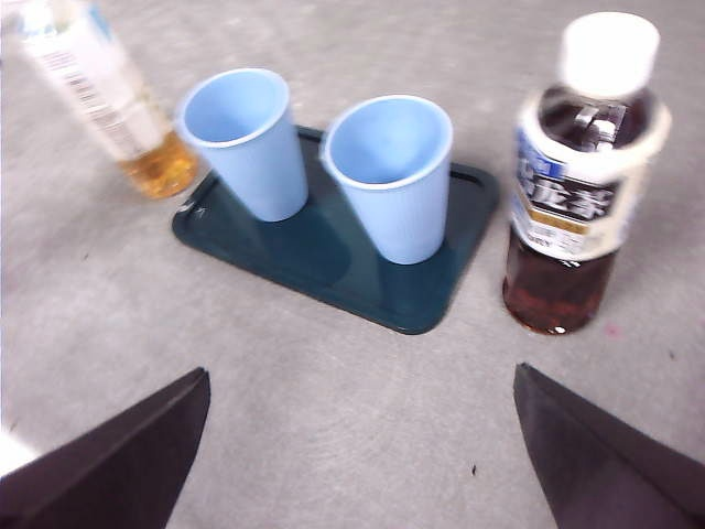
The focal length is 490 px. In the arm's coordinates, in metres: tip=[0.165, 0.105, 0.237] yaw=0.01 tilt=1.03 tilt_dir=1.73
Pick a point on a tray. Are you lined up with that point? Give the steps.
Tray: at (316, 252)
Spot straight below the gripper: (447, 528)
Gap right in the picture ≈ -0.086 m
Gap up in the picture ≈ 0.205 m
Picture right, in the arm's axes = (cos(yaw), sin(yaw)) = (cos(0.01), sin(0.01)) = (1.000, 0.010)
Picture up, in the arm's axes = (-sin(yaw), cos(yaw)) = (-0.010, 1.000)
Move = gap right · picture right + gap up · picture up = -0.086 · (1.000, 0.010) + 0.205 · (-0.010, 1.000) = (-0.088, 0.204) m
Goal = tip + move = (0.165, 0.105) + (-0.088, 0.204) = (0.077, 0.309) m
Distance to move = √((-0.088)² + 0.204²) = 0.222 m
Lined up (within 0.02 m)? 0.222 ≥ 0.02, so no
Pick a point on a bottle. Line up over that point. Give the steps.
Bottle: at (590, 132)
Spot straight below the gripper: (447, 528)
Gap right in the picture ≈ 0.087 m
Gap up in the picture ≈ 0.118 m
Picture right, in the arm's axes = (cos(yaw), sin(yaw)) = (cos(0.01), sin(0.01)) = (1.000, 0.010)
Picture up, in the arm's axes = (-sin(yaw), cos(yaw)) = (-0.010, 1.000)
Move = gap right · picture right + gap up · picture up = 0.087 · (1.000, 0.010) + 0.118 · (-0.010, 1.000) = (0.086, 0.119) m
Goal = tip + move = (0.165, 0.105) + (0.086, 0.119) = (0.251, 0.224) m
Distance to move = √(0.086² + 0.119²) = 0.147 m
Lined up before moving (within 0.02 m)? 0.147 ≥ 0.02, so no
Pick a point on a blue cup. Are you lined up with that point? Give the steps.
Blue cup: at (236, 116)
Spot straight below the gripper: (447, 528)
Gap right in the picture ≈ -0.134 m
Gap up in the picture ≈ 0.292 m
Picture right, in the arm's axes = (cos(yaw), sin(yaw)) = (cos(0.01), sin(0.01)) = (1.000, 0.010)
Picture up, in the arm's axes = (-sin(yaw), cos(yaw)) = (-0.010, 1.000)
Move = gap right · picture right + gap up · picture up = -0.134 · (1.000, 0.010) + 0.292 · (-0.010, 1.000) = (-0.137, 0.291) m
Goal = tip + move = (0.165, 0.105) + (-0.137, 0.291) = (0.028, 0.396) m
Distance to move = √((-0.137)² + 0.291²) = 0.322 m
Lined up (within 0.02 m)? 0.322 ≥ 0.02, so no
